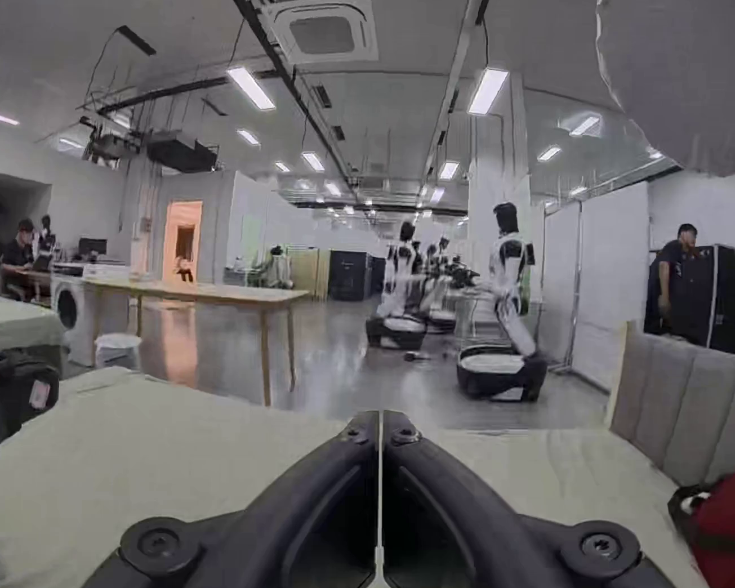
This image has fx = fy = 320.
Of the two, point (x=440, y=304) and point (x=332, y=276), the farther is point (x=332, y=276).
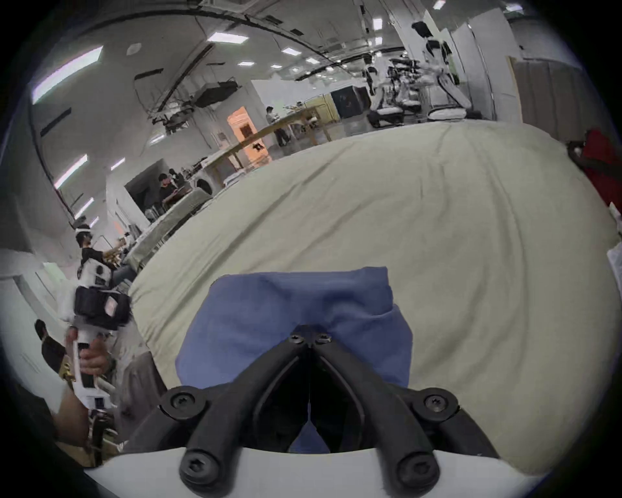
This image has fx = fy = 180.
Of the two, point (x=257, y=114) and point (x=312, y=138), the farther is point (x=257, y=114).
